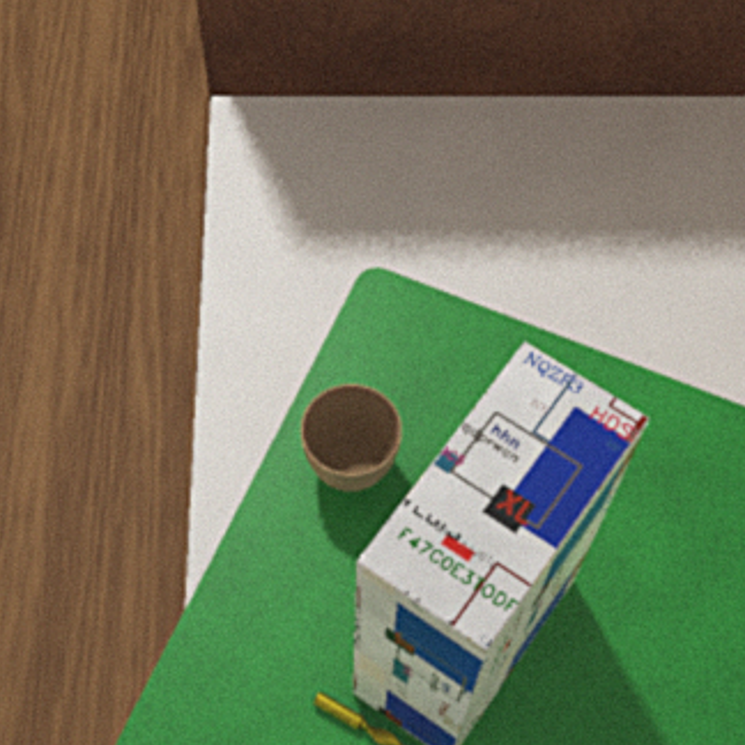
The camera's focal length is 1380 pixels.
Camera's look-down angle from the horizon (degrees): 63
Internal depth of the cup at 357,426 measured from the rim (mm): 54
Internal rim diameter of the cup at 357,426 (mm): 65
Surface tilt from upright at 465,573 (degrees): 90
